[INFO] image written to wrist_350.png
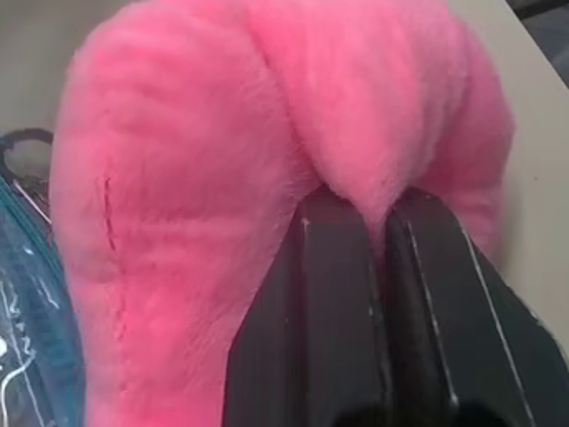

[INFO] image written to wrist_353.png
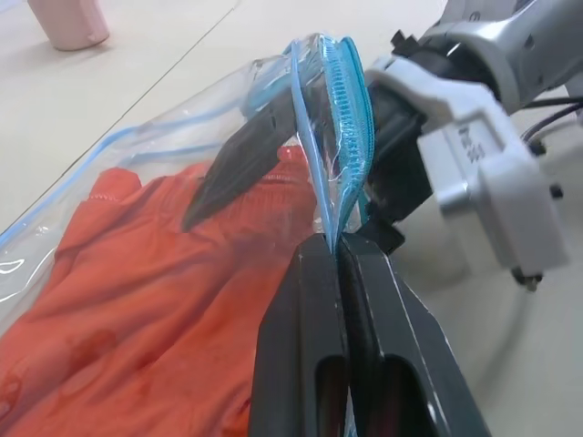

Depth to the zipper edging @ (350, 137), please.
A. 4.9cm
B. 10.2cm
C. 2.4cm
B
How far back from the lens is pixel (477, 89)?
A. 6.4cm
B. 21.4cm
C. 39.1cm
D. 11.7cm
D
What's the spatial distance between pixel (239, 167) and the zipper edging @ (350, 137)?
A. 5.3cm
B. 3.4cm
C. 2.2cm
A
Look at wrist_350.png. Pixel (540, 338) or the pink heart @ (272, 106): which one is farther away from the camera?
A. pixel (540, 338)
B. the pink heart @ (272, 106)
B
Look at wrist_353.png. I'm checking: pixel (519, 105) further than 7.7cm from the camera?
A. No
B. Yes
B
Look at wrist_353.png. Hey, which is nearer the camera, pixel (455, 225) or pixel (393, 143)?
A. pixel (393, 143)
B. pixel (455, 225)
B
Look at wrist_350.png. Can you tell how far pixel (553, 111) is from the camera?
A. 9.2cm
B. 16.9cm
B
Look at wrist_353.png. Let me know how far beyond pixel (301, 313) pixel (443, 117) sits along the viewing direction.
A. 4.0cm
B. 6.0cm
B
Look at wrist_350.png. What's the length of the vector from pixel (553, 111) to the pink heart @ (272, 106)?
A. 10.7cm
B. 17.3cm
A
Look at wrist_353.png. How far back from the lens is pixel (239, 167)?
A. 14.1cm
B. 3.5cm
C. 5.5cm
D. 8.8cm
A
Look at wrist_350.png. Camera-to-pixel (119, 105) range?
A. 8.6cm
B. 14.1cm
A
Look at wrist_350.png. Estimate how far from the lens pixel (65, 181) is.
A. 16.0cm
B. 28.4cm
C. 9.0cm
C
